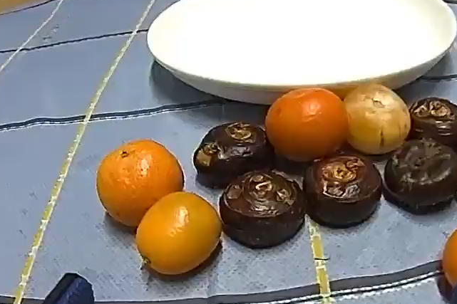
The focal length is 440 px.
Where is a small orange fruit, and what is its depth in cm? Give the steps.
Pixel: (137, 174)
Edge pixels: (102, 206), (169, 151)
Apparent size = √((169 - 102)² + (206 - 151)²) = 87 px
Physical size ≈ 4.5 cm
Distance = focal length · physical size / apparent size = 440 · 4.5 / 87 = 22.8 cm
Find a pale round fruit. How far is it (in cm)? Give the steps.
Pixel: (379, 122)
Edge pixels: (347, 121), (410, 116)
Apparent size = √((410 - 347)² + (121 - 116)²) = 63 px
Physical size ≈ 3.6 cm
Distance = focal length · physical size / apparent size = 440 · 3.6 / 63 = 25.1 cm
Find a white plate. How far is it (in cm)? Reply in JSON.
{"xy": [249, 39], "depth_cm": 38.7}
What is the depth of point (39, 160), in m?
0.284
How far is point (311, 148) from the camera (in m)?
0.230
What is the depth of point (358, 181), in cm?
21.5
